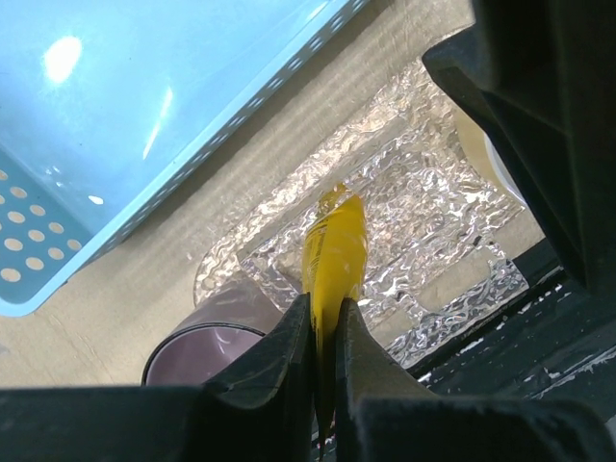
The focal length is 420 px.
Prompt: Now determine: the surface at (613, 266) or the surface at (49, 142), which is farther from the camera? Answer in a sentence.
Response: That would be the surface at (49, 142).

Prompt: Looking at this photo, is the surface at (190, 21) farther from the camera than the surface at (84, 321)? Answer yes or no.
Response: No.

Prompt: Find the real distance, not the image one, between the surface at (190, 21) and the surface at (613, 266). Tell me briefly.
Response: About 0.254 meters, straight-line.

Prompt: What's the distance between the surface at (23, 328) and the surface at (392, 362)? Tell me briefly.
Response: Estimated: 0.337 meters.

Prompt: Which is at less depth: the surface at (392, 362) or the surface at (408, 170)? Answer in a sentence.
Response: The surface at (392, 362) sits closer.

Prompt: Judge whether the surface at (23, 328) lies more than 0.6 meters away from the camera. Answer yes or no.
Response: No.

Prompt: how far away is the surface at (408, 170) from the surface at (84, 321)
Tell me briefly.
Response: Estimated: 0.268 meters.

